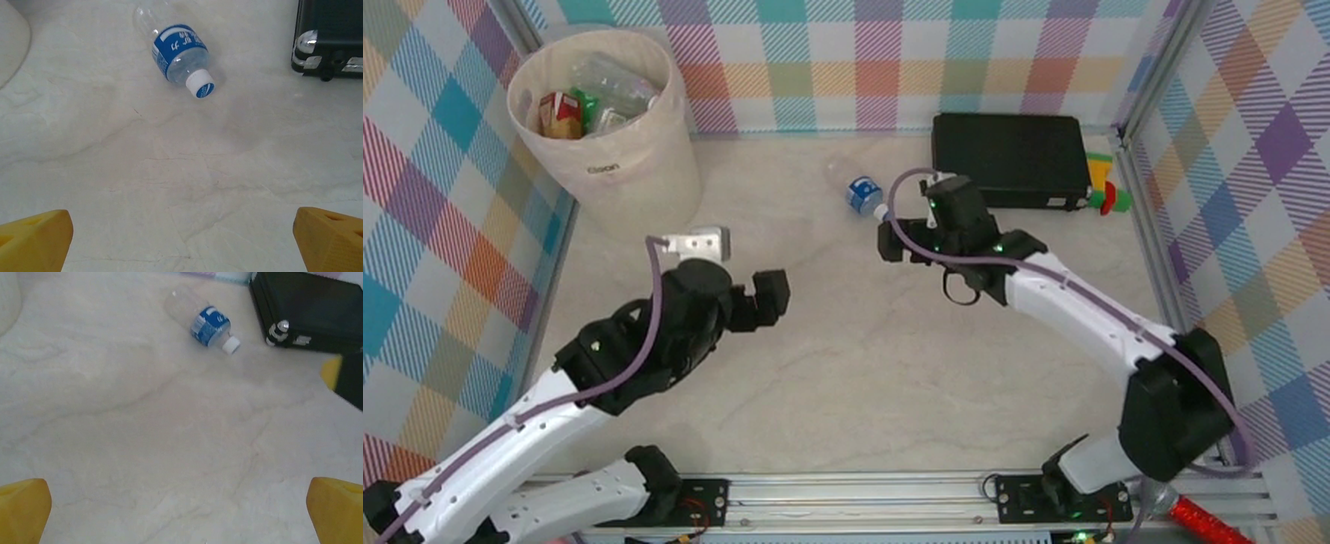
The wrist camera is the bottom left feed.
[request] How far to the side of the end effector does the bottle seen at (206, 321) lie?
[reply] right: 5.4 cm
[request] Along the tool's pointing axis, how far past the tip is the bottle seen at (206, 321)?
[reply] 39.9 cm
